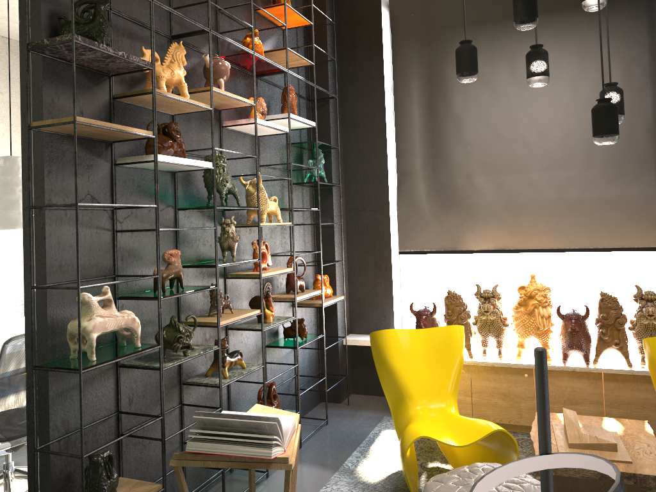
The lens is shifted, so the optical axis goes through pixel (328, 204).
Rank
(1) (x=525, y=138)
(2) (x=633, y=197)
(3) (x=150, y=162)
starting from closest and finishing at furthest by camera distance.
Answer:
(3) (x=150, y=162)
(2) (x=633, y=197)
(1) (x=525, y=138)

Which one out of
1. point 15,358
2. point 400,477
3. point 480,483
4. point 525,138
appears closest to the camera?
point 480,483

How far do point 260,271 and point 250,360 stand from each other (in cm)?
76

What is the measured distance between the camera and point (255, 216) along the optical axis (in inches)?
164

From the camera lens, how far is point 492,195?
4853mm

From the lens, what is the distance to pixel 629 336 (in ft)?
15.4

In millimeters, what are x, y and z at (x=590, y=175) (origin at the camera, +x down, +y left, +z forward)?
(-240, -2121, 4582)

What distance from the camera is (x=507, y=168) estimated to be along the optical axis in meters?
4.82

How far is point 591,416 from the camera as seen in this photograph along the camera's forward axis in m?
3.64

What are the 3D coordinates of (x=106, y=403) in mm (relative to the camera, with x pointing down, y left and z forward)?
(959, 1073, 2739)

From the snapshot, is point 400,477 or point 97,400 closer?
point 97,400

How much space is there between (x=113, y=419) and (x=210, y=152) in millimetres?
1678

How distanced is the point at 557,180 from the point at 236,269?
2713 mm

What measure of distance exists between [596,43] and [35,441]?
15.3 ft

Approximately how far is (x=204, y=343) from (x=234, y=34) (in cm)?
213

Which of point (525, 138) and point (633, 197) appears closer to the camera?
point (633, 197)

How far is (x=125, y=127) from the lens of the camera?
2578 millimetres

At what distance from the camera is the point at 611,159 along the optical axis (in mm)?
4526

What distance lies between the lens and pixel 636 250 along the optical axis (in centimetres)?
445

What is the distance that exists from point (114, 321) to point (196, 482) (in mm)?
1415

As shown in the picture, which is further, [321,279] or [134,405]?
[321,279]

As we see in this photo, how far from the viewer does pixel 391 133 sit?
5.40 metres

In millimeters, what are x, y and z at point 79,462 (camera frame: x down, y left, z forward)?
(1171, 1130, 2573)
